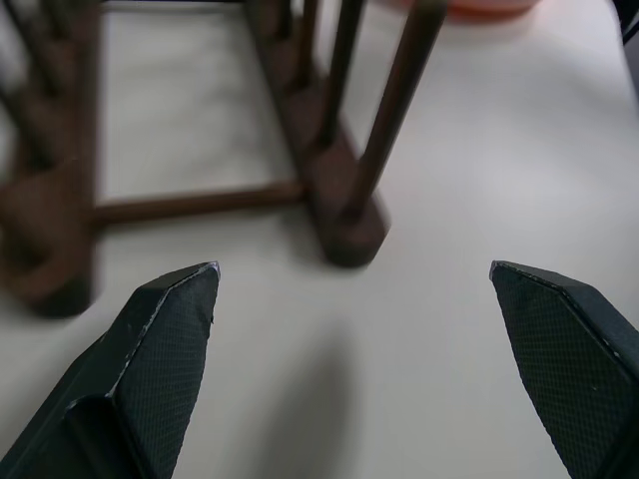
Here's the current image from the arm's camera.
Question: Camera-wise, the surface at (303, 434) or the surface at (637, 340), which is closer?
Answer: the surface at (637, 340)

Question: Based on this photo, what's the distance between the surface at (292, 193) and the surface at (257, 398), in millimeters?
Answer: 80 mm

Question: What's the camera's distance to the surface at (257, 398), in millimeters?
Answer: 117 mm

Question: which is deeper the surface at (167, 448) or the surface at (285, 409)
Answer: the surface at (285, 409)

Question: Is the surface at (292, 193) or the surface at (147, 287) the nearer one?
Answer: the surface at (147, 287)

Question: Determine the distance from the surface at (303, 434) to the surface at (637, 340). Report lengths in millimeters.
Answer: 87 mm

